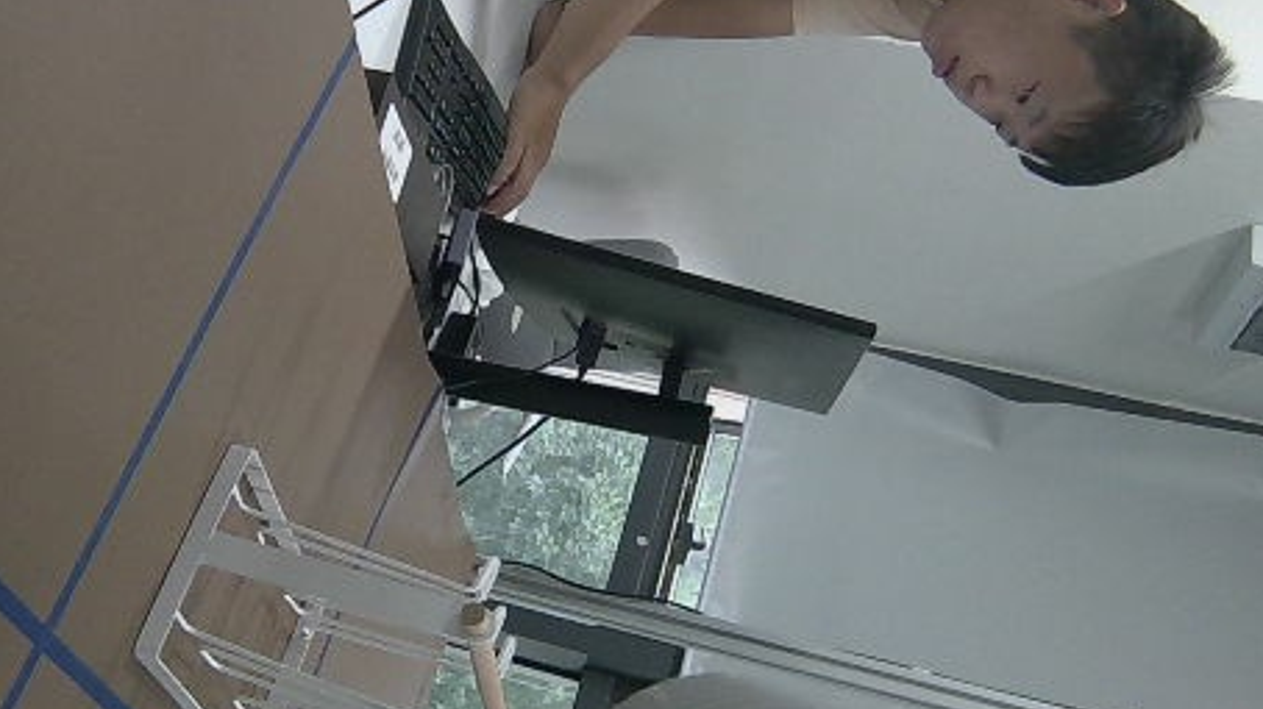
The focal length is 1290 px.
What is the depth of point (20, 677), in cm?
57.3
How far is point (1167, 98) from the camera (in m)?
1.247
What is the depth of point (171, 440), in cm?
66.4
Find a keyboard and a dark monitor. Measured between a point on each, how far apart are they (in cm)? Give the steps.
Keyboard: at (440, 76), depth ≈ 122.8 cm
Dark monitor: at (763, 346), depth ≈ 108.8 cm
Offset across the image ≈ 37.8 cm
Depth offset = 122.8 − 108.8 = 14.0 cm
Straight-line distance = √(offset across the image² + depth offset²) = √(37.8² + 14.0²) = 40.3 cm
